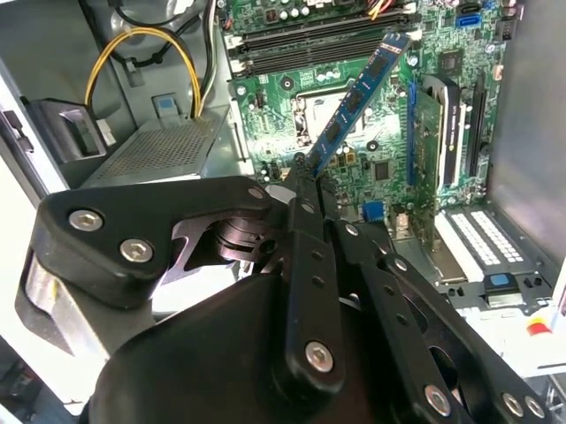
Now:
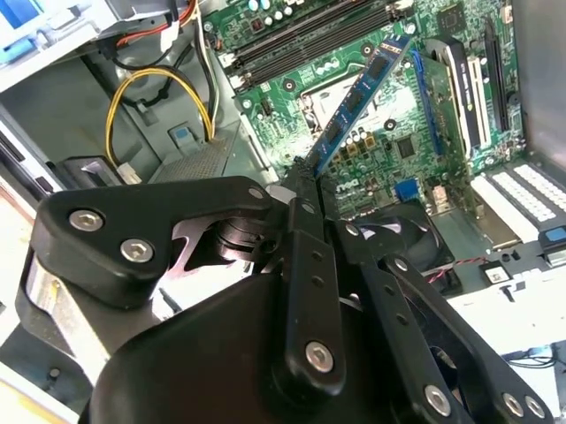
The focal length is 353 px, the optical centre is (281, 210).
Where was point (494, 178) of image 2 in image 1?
[453, 218]
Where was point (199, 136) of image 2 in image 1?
[183, 111]
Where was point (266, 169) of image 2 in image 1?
[244, 160]
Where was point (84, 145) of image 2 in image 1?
[62, 89]
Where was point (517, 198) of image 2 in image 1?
[470, 240]
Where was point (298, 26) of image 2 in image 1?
[311, 28]
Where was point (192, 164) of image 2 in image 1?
[173, 138]
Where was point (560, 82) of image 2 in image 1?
[528, 145]
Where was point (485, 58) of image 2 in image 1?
[470, 106]
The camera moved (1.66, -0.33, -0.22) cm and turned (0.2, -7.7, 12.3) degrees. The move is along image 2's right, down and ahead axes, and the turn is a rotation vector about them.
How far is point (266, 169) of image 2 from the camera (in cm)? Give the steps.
Match in image 1: (244, 160)
Lens distortion: small
With the camera's turn undone = (244, 160) rotated by (-0.2, 7.7, -12.3) degrees = (282, 165)
Parallax in x = 282 − 266 = 16 px
Pixels from centre = 282 − 281 = 1 px
Depth = (focal length × move right − pixels from centre × move ahead) / parallax = (353 × 1.66 − 1 × (-0.22)) / 16 = (585.98 − (-0.22)) / 16 = 586.2 / 16 = 36.6 cm
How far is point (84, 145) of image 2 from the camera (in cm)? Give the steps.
Match in image 1: (62, 89)
Lens distortion: small
With the camera's turn undone = (62, 89) rotated by (-0.2, 7.7, -12.3) degrees = (104, 140)
Parallax in x = 104 − 84 = 20 px
Pixels from centre = 104 − 281 = -177 px
Depth = (focal length × move right − pixels from centre × move ahead) / parallax = (353 × 1.66 − (-177) × (-0.22)) / 20 = (585.98 − 38.94) / 20 = 547.04 / 20 = 27.4 cm
